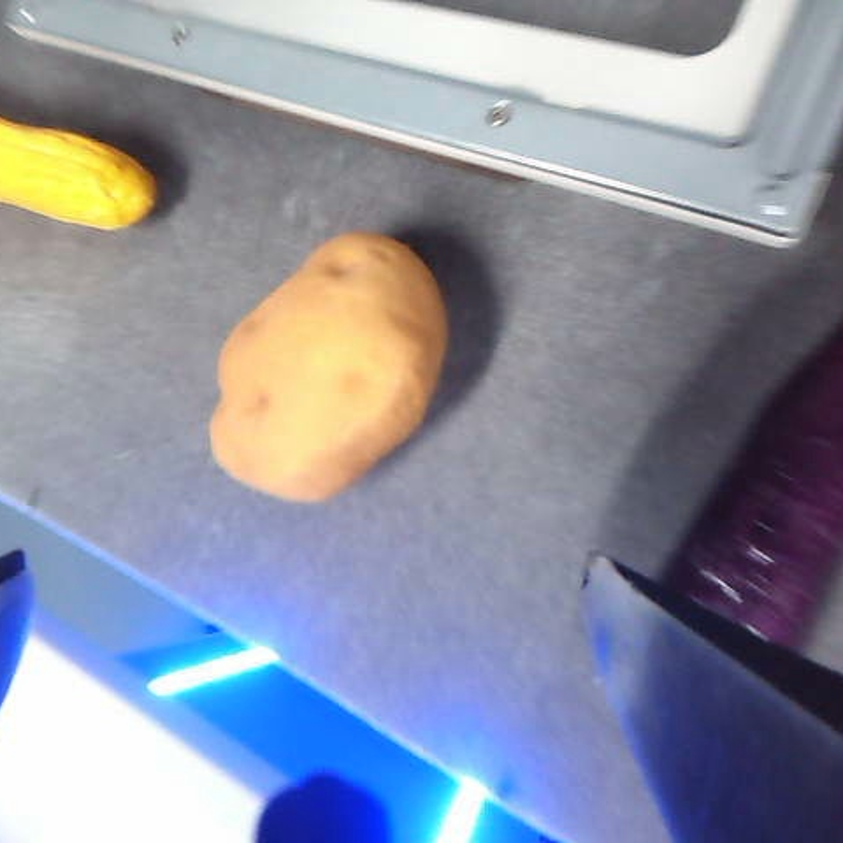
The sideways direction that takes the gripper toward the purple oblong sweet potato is right.
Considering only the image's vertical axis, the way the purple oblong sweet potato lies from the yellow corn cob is down.
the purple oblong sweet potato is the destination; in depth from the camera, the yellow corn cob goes closer
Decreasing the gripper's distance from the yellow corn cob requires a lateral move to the left.
